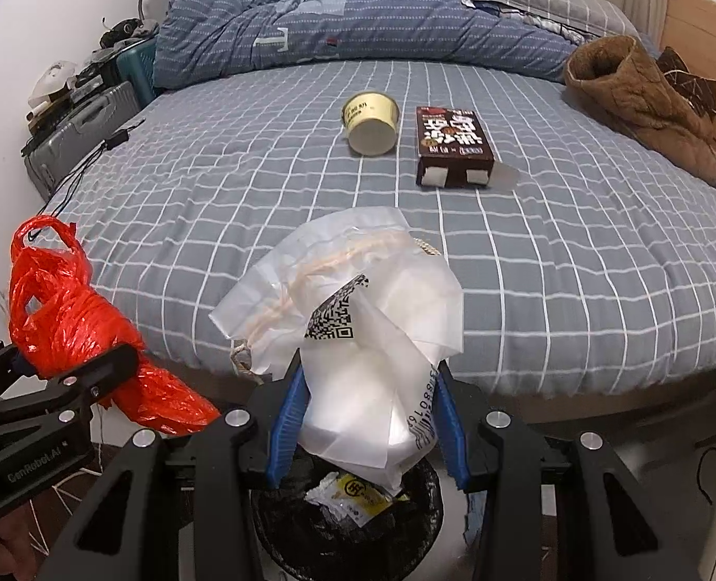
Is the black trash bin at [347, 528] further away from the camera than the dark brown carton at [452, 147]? Yep.
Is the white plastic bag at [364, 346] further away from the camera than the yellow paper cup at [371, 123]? Nope.
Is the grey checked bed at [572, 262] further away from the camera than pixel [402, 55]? Nope.
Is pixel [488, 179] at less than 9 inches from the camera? Nope.
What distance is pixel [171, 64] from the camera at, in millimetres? 757 millimetres.
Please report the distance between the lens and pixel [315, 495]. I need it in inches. 22 inches.
